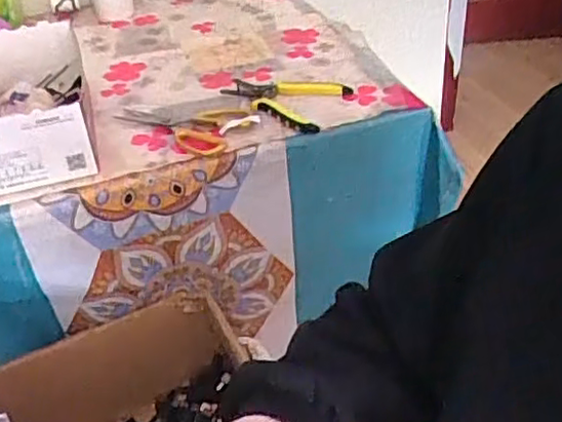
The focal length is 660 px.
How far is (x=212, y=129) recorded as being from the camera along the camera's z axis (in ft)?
2.659

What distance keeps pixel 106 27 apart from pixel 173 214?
0.462 metres

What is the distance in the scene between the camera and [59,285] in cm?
78.7

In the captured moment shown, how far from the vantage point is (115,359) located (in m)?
0.870

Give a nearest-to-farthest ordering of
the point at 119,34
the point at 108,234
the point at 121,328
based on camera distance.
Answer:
the point at 108,234 → the point at 121,328 → the point at 119,34

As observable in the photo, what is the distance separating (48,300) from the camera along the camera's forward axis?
2.690 ft

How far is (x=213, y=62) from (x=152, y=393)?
47.9cm

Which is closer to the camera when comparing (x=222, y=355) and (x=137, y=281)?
(x=137, y=281)

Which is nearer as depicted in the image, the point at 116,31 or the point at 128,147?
the point at 128,147

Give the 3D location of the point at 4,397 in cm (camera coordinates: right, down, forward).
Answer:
(-34.8, 23.5, 83.3)

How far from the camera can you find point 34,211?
721 mm

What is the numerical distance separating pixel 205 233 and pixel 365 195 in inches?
8.62

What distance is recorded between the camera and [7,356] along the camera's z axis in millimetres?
856

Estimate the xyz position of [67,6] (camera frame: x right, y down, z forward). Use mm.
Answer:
(-369, -352, 1123)

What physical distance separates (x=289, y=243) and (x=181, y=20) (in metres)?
0.464

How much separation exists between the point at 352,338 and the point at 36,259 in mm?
495

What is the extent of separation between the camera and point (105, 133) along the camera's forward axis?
0.817 meters

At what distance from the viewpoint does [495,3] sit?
2002 mm

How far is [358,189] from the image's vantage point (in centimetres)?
87.5

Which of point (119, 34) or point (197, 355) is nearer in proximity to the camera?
point (197, 355)

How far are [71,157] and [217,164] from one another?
166 millimetres

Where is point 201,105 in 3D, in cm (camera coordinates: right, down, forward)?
(-10.5, -13.9, 86.6)

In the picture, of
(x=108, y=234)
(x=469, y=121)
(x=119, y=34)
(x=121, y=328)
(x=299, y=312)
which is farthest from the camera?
(x=469, y=121)
